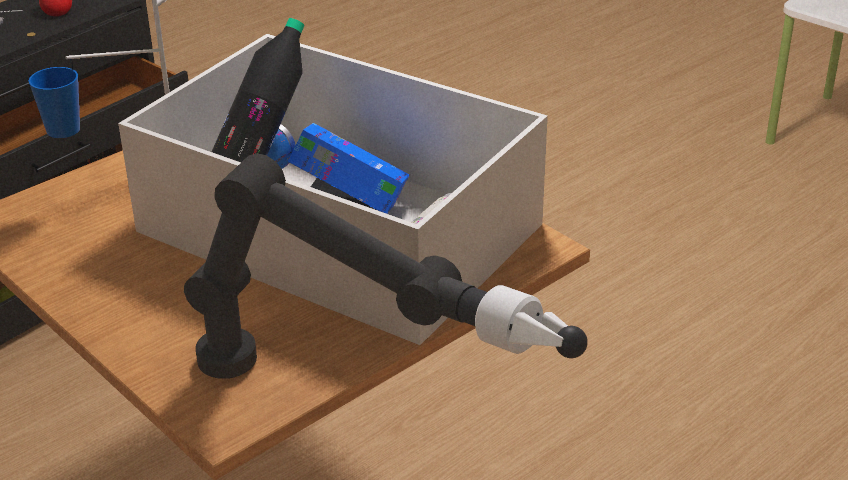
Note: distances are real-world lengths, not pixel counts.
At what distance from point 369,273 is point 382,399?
1326 mm

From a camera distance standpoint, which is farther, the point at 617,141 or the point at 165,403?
the point at 617,141

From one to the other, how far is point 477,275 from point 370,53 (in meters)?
2.568

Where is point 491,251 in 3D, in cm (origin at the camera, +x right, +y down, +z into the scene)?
(11.2, 1.9, 218.7)

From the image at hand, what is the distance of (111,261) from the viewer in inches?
88.96

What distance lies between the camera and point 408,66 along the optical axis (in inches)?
178.54

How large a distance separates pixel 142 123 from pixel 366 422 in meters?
1.081

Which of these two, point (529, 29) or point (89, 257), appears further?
point (529, 29)

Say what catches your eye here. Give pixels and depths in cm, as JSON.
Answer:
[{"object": "ball", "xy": [572, 342], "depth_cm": 170.5}, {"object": "bottle", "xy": [263, 96], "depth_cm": 220.1}]

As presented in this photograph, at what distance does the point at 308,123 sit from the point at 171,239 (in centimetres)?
39.3

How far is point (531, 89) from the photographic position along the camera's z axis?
14.395ft

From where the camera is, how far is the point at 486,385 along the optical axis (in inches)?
124.46

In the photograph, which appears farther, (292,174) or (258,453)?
(292,174)

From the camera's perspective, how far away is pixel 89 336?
2.091 m

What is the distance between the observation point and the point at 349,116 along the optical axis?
2457 millimetres

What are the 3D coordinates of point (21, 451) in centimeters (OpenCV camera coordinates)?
(-91.5, 48.1, 299.3)

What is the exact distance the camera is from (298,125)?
8.351 feet

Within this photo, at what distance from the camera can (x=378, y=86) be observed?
2.380 metres
